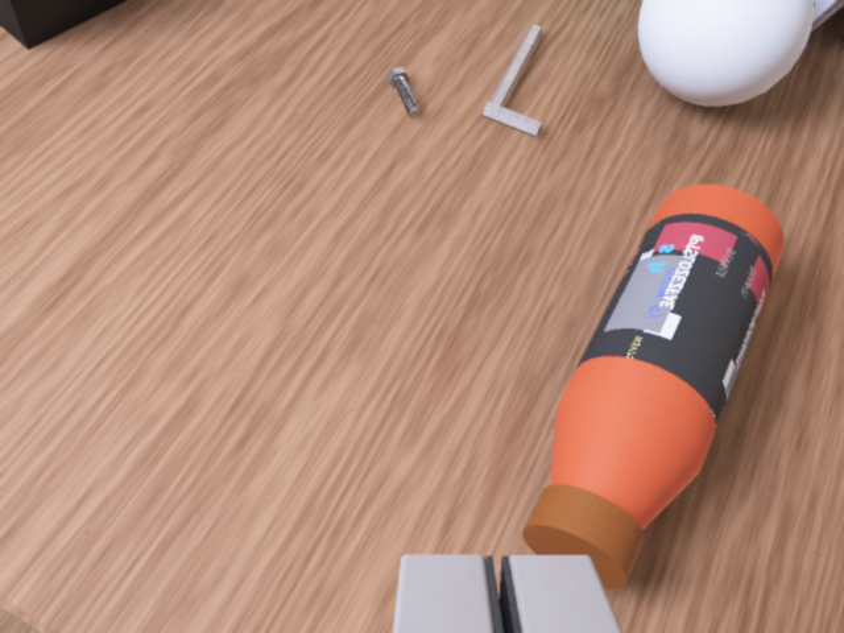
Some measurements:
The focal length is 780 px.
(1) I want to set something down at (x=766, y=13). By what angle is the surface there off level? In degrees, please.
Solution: About 48°.
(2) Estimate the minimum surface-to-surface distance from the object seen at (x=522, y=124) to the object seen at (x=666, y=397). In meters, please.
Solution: About 0.062 metres.
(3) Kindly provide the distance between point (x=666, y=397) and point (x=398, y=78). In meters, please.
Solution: About 0.176 metres.
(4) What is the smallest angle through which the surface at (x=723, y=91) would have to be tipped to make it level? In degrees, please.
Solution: About 75°.
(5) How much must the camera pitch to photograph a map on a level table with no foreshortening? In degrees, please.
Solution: About 31°.
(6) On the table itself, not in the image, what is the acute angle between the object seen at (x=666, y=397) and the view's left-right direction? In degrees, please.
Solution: About 61°.
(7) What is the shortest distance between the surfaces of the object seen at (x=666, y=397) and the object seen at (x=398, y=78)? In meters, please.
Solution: About 0.101 metres.
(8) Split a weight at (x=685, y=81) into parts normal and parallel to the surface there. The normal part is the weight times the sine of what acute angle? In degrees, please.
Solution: About 17°.
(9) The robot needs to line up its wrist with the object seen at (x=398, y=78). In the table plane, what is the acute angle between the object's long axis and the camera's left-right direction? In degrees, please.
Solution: About 71°.
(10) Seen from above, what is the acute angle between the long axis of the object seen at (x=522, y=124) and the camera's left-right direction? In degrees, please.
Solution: About 67°.
